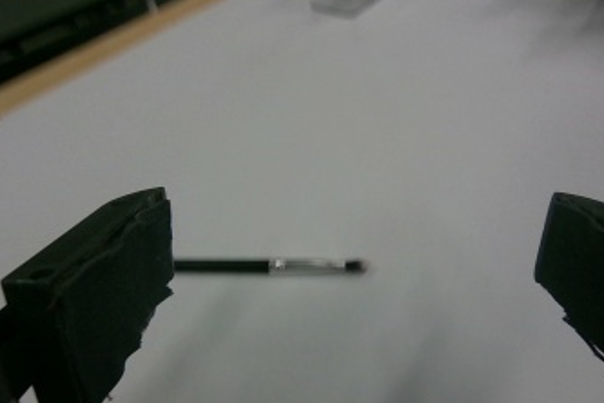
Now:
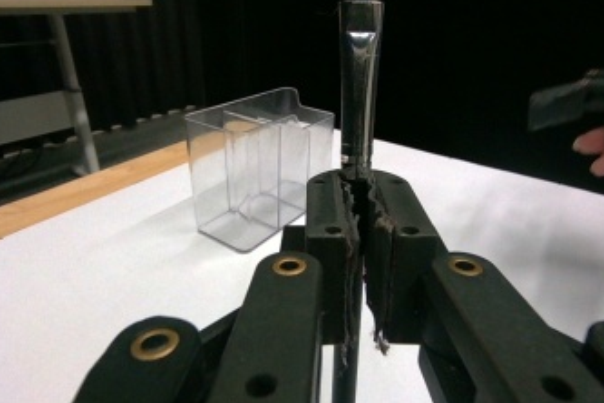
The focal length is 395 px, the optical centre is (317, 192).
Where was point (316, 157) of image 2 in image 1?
out of view
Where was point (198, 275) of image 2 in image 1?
[321, 31]
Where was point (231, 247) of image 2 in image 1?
[339, 16]
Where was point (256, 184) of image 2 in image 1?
out of view
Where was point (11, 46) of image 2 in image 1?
out of view
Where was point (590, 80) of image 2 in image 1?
out of view
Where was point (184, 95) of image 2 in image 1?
out of view
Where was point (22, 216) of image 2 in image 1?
[173, 19]
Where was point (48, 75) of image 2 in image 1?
out of view
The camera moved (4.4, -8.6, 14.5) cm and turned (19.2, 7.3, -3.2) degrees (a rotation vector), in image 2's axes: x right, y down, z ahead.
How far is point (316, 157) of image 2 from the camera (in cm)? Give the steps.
In image 1: out of view, so can't triangulate
Depth: about 36.0 cm
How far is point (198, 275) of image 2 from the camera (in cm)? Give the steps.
In image 1: (321, 31)
Lens distortion: small
Without the rotation = (321, 31) rotated by (-19.2, -7.3, 3.2) degrees = (276, 170)
Disparity in y = 170 - 275 = -105 px
Pixels from centre = 170 - 192 = -22 px
Depth = (focal length * move down - pixels from centre * move ahead) / disparity = (395 * (-8.6) - (-22) * 14.5) / (-105) = (-3397 - (-319)) / (-105) = -3078 / (-105) = 29.3 cm
